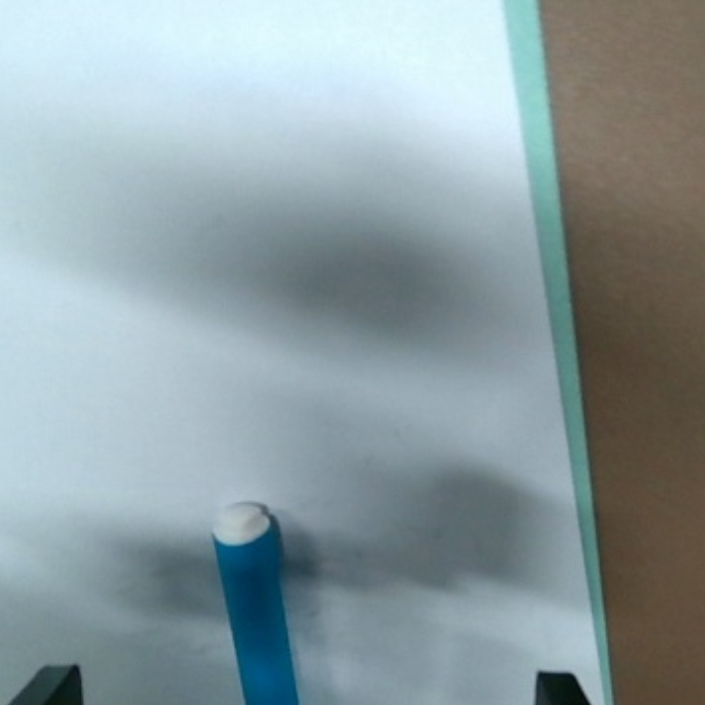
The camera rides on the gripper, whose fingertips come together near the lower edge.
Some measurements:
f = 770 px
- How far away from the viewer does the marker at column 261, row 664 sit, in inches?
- That's 8.3 inches.
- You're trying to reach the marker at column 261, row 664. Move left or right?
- Confirmed: left.
